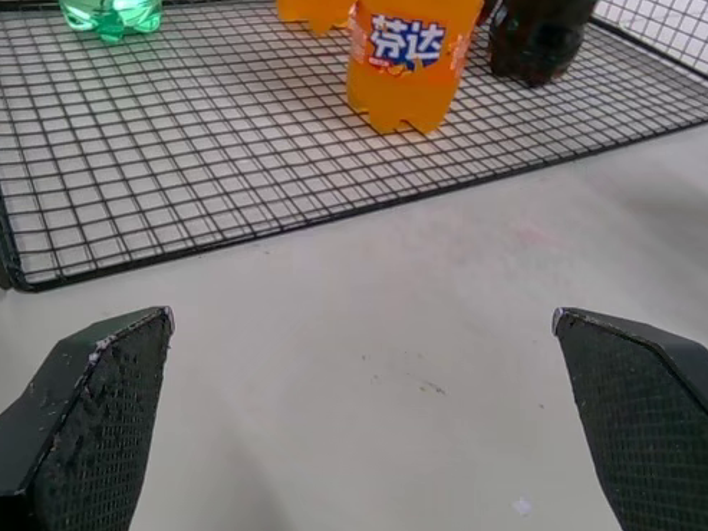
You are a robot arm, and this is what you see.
> What is the distance between the camera and the spot at pixel (x=434, y=131)? A rough figure will do. Reply in plain English.
Approximately 0.33 m.
> What is the distance between the camera and the spot at pixel (x=626, y=515)? A rough figure will do. Reply in plain English.
Approximately 0.08 m.
> What is the distance between the camera and the spot at pixel (x=208, y=60)? A rough figure will do. Reply in plain English.
Approximately 0.35 m.
> What is the distance between the camera and the spot at pixel (x=453, y=190)? A rough figure will do. Reply in plain English.
Approximately 0.28 m.
> What is the distance between the camera and the spot at pixel (x=374, y=135)? A rough figure will do. Reply in plain English.
Approximately 0.31 m.
